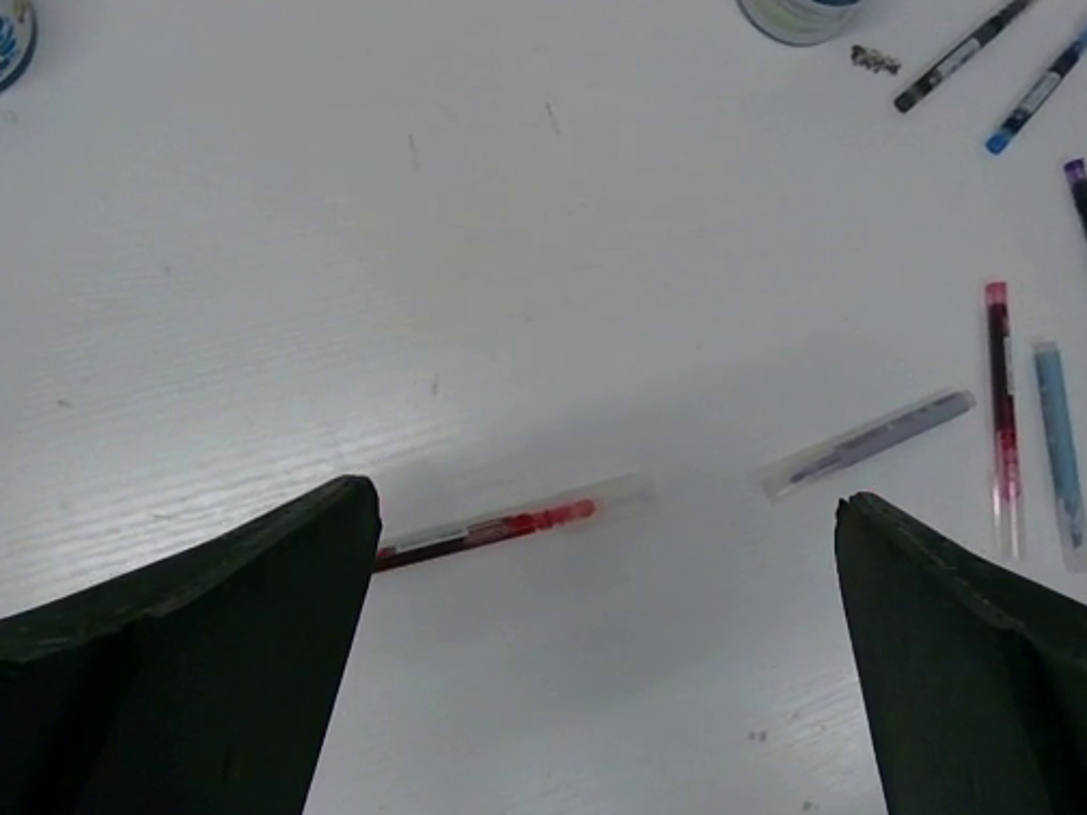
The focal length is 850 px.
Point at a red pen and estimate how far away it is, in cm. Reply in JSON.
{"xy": [1008, 514], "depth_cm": 42.5}
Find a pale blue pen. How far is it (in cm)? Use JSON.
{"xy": [1075, 531], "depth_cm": 43.4}
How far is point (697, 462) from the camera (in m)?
0.386
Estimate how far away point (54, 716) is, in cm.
6.9
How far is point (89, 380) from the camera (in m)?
0.326
